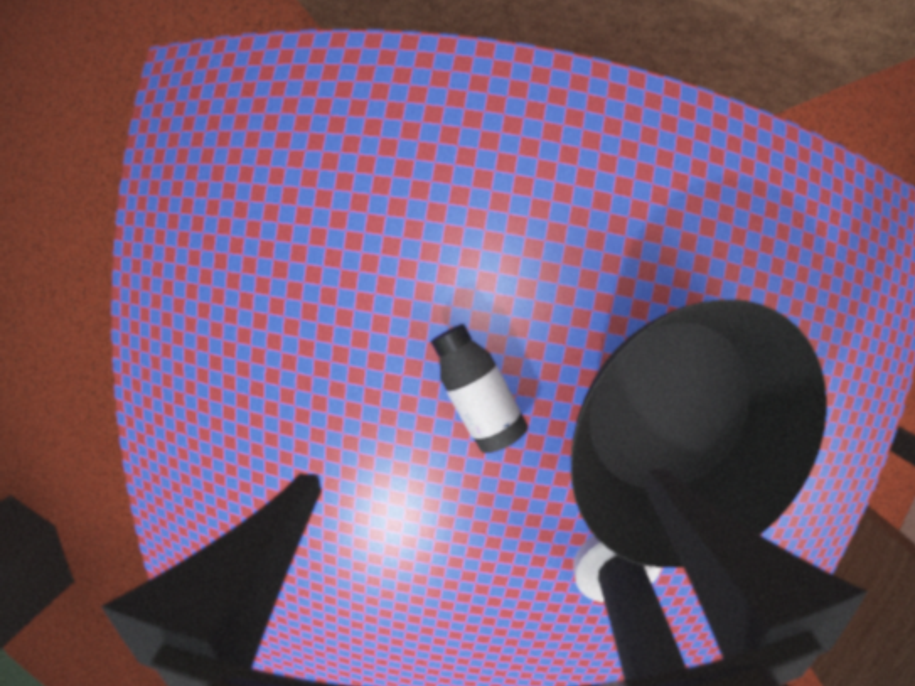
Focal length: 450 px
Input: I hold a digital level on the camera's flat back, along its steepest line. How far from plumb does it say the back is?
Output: around 77°
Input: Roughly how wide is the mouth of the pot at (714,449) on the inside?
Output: around 21.3 cm
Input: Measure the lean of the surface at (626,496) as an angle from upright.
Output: around 23°
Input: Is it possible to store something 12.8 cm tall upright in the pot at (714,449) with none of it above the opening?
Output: no
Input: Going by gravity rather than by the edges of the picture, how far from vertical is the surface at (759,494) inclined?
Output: around 18°
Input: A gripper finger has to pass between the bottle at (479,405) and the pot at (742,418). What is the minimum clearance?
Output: around 4.0 cm
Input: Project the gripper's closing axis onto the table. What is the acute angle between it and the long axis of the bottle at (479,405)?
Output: around 63°
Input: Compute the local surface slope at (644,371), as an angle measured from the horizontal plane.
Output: around 0°
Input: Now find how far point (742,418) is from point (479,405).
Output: around 24.9 cm
